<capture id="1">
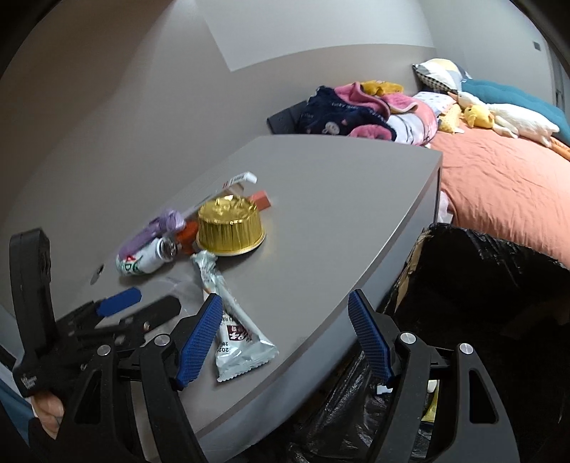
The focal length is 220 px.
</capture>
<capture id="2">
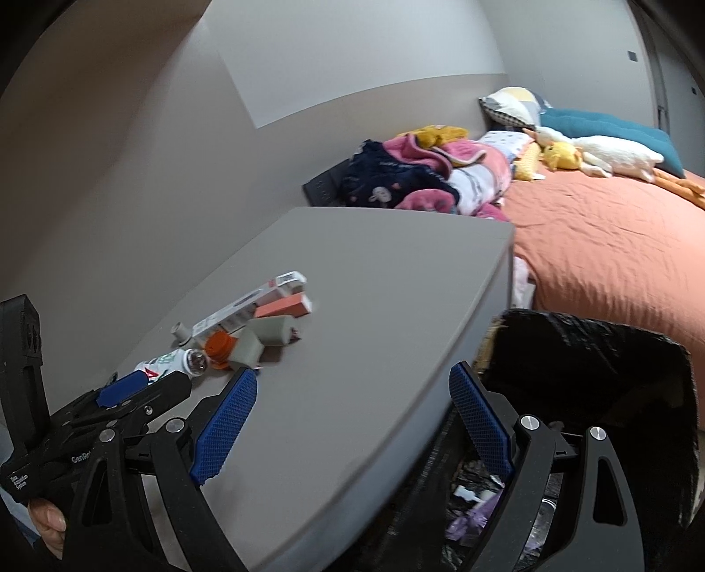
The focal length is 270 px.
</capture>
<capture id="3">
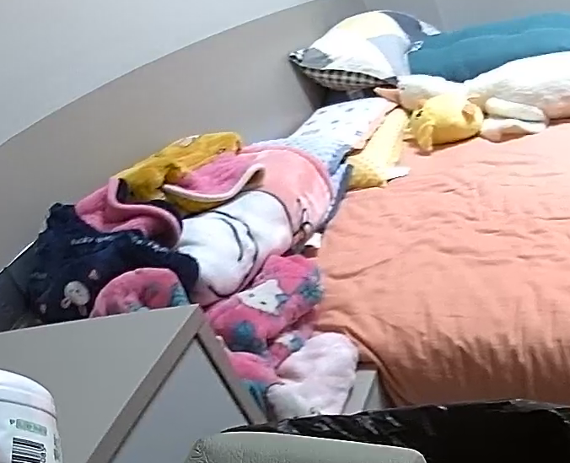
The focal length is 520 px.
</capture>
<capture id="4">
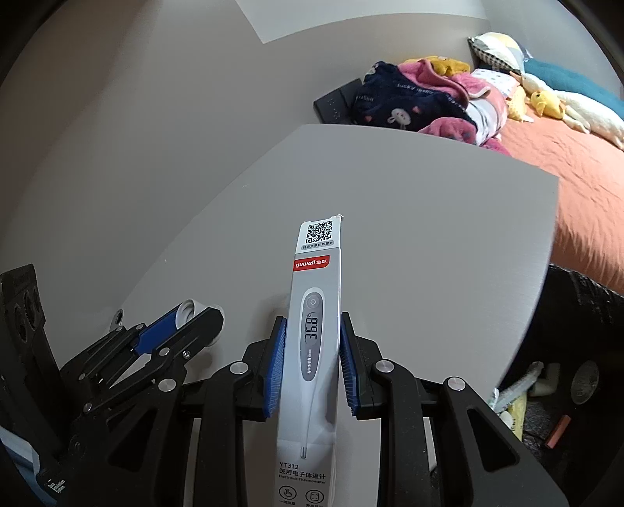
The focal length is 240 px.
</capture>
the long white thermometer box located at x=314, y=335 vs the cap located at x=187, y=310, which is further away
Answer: Ranking the long white thermometer box located at x=314, y=335 and the cap located at x=187, y=310 by depth, the farther comes out as the cap.
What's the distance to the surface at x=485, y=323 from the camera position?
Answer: The surface at x=485, y=323 has a depth from the camera of 14cm.
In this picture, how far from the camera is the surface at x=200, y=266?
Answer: Along the camera's viewing axis, the surface at x=200, y=266 is 31cm out.
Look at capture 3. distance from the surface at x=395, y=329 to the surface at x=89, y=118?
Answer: Measured in 3D, the distance from the surface at x=395, y=329 to the surface at x=89, y=118 is 71cm.
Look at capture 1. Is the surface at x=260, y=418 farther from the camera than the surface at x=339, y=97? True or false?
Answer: false
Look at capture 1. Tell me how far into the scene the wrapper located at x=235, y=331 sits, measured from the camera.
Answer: Along the camera's viewing axis, the wrapper located at x=235, y=331 is 16cm out.
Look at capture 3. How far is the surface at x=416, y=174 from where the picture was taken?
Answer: The image puts the surface at x=416, y=174 at a depth of 124cm.
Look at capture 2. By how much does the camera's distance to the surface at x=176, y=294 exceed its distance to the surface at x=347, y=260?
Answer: The additional distance from the camera to the surface at x=176, y=294, beyond the surface at x=347, y=260, is 12cm.
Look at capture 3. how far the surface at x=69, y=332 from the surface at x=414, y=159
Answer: Measured point to point, the surface at x=69, y=332 and the surface at x=414, y=159 are 105cm apart.
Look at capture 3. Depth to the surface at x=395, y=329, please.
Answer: The distance between the camera and the surface at x=395, y=329 comes out to 77cm.
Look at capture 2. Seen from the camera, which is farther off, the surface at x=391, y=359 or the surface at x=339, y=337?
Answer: Of the surface at x=391, y=359 and the surface at x=339, y=337, the one with the larger depth is the surface at x=339, y=337.
